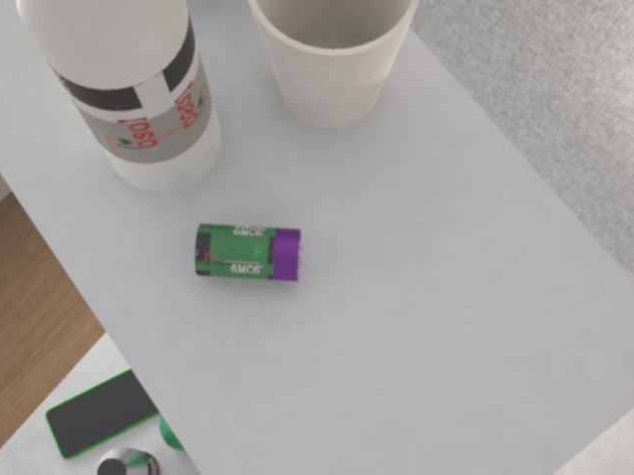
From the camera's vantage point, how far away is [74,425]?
106.5cm

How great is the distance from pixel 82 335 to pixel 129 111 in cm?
176.7

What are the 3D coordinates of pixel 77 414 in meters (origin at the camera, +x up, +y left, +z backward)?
(-0.232, 0.315, -1.069)

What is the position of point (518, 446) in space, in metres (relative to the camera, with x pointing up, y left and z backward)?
(-0.100, -0.096, -0.386)

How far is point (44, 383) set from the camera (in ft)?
6.46

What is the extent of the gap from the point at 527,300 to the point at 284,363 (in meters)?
0.12

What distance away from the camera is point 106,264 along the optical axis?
1.353ft

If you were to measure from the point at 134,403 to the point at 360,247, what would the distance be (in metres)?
0.74

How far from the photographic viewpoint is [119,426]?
1.06 metres

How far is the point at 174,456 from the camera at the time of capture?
3.482ft

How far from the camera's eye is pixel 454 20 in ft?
3.08

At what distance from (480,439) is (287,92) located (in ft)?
0.64

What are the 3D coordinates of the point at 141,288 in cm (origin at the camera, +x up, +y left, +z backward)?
(-2.6, 8.8, -40.9)

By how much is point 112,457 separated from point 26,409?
112.7 cm

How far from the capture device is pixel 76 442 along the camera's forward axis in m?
1.06

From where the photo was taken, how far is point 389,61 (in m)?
0.38

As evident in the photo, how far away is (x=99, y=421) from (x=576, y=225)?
81.0 centimetres

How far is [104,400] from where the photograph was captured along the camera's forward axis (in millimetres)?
1075
